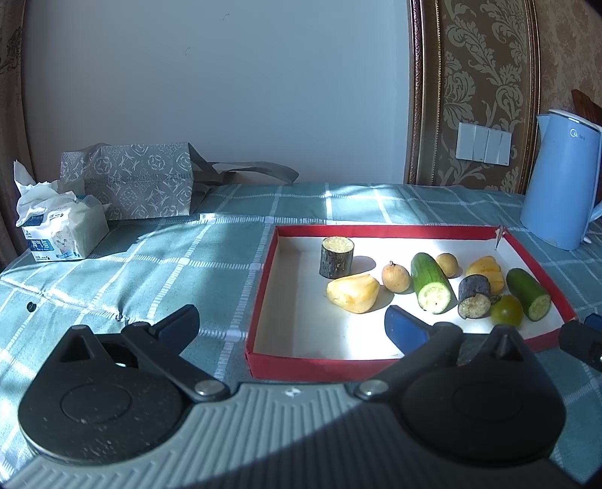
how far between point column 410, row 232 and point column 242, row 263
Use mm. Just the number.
209
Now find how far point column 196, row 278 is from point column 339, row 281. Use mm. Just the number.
159
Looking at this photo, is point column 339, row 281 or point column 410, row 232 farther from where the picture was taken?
point column 410, row 232
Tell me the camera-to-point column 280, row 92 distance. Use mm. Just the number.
599
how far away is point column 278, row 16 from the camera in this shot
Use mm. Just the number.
506
